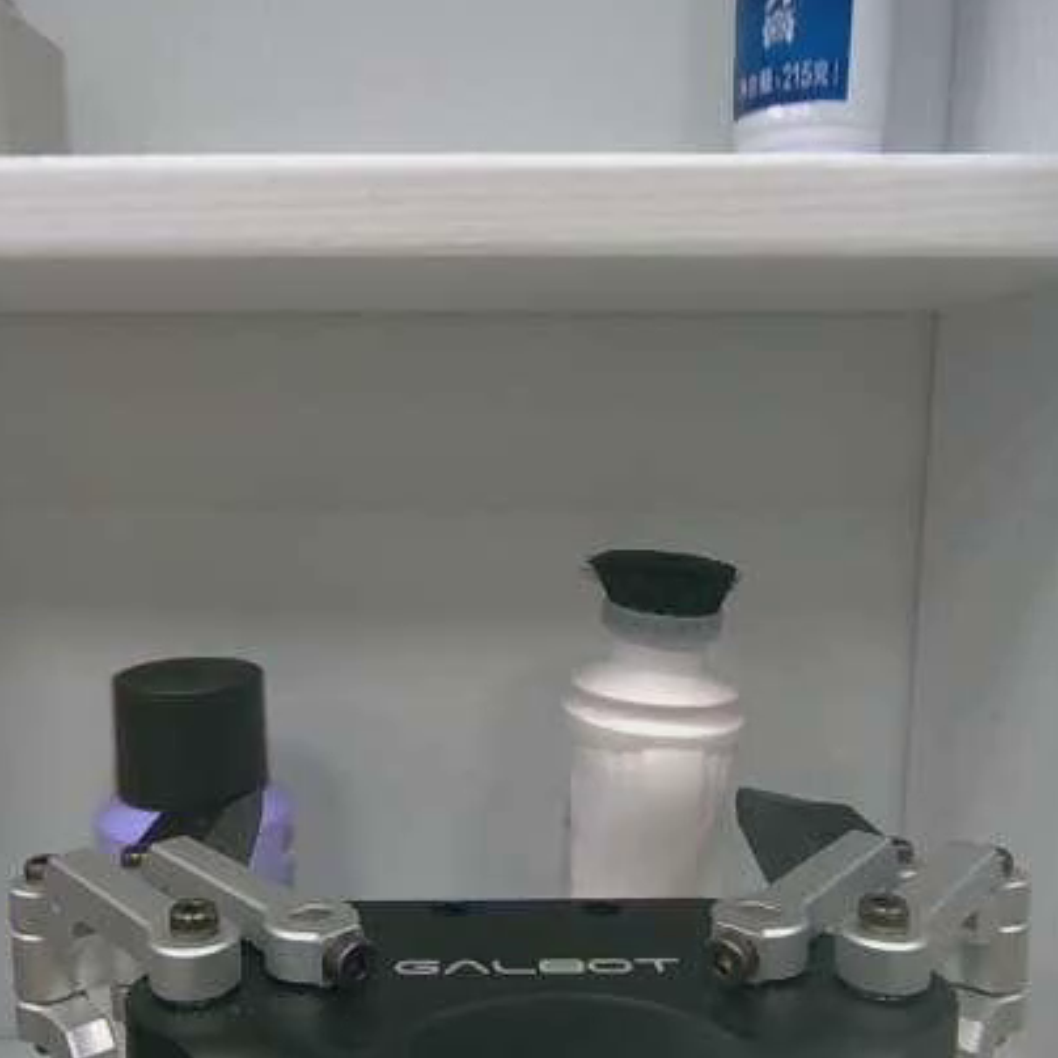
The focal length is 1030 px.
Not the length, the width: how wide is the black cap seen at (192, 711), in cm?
Approximately 3.1 centimeters

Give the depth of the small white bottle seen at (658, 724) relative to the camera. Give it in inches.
Approximately 8.1 inches

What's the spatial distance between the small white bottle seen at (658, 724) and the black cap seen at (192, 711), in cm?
Approximately 9.6 centimeters

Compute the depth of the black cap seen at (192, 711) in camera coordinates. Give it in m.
Approximately 0.216 meters

